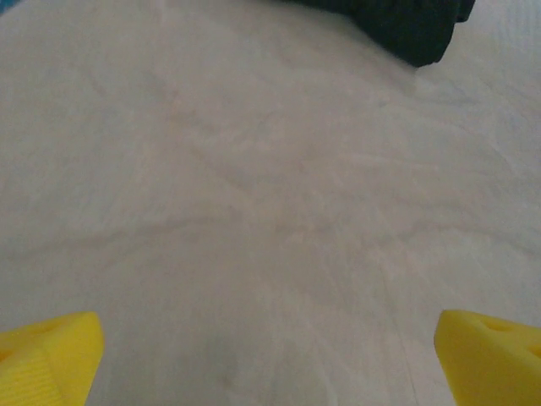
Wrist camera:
the spot at pixel (379, 24) camera distance: 0.26 metres
the spot at pixel (167, 31) depth: 0.24 metres
estimated depth of the spot at pixel (167, 178): 0.19 metres
